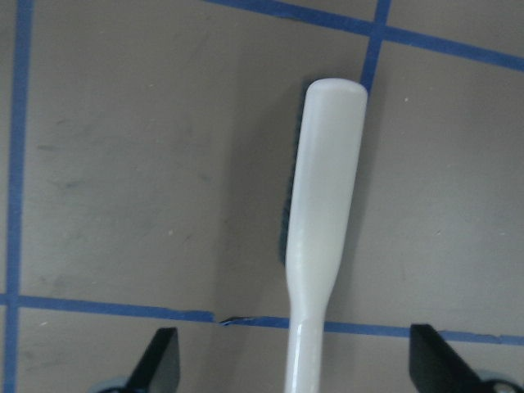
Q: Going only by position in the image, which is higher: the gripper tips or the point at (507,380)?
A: the gripper tips
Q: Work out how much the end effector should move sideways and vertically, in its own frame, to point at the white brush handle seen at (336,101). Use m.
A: right: 0.034 and up: 0.111
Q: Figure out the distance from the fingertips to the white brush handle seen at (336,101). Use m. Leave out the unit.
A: 0.148
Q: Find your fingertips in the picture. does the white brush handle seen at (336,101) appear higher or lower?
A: higher
